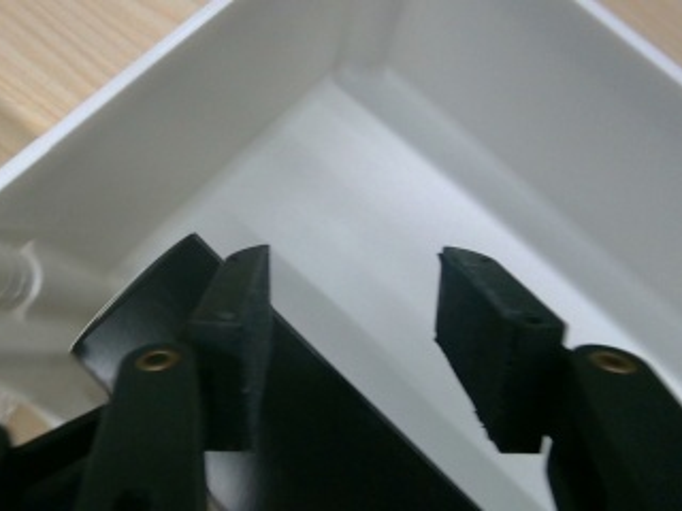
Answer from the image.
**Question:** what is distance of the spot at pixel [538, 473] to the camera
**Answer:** Approx. 0.192 metres.

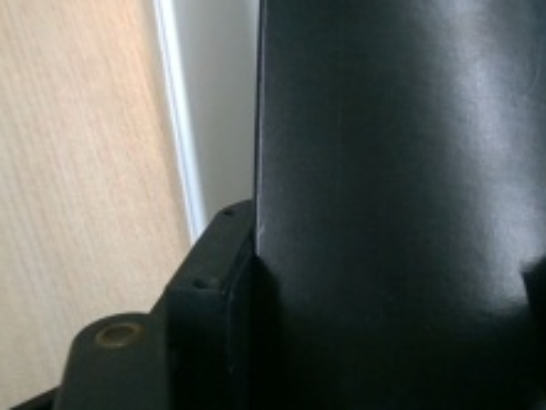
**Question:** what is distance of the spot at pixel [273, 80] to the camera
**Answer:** Approx. 0.089 metres.

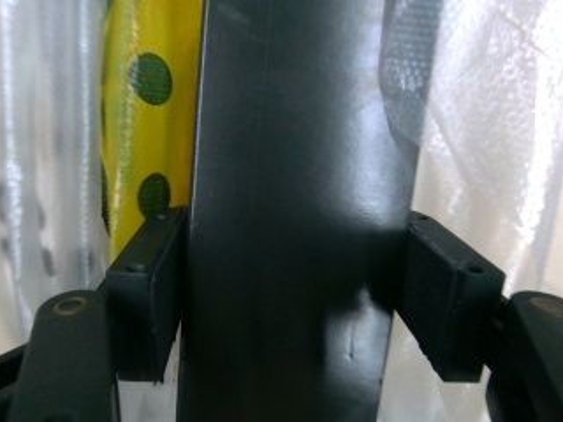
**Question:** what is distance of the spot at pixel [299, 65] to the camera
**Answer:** Approx. 0.084 metres.

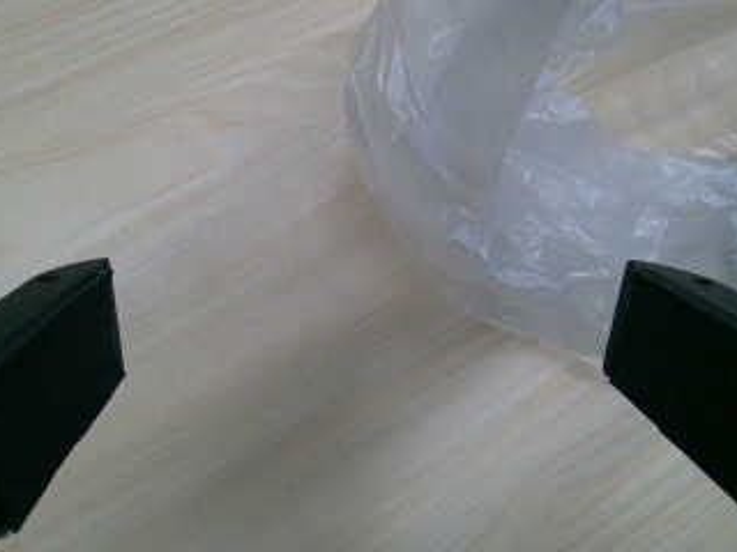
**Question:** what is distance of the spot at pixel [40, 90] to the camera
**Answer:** Approx. 0.170 metres.

